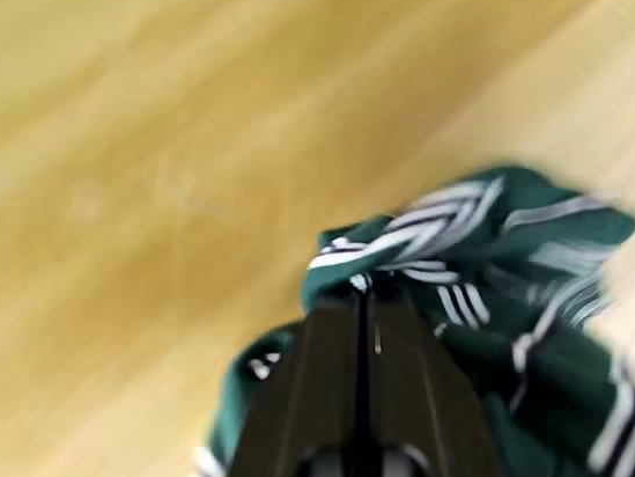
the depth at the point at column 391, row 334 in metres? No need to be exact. ~0.07 m.
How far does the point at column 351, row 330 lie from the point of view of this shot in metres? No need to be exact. ~0.07 m.
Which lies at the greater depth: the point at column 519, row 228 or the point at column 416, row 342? The point at column 519, row 228.
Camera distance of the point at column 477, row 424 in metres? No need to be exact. ~0.06 m.
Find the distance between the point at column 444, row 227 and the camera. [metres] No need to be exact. ~0.11 m.
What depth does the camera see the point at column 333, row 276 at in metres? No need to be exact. ~0.10 m.
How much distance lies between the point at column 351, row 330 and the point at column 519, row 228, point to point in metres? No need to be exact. ~0.09 m.
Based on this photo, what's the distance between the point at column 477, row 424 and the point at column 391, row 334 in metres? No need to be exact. ~0.02 m.
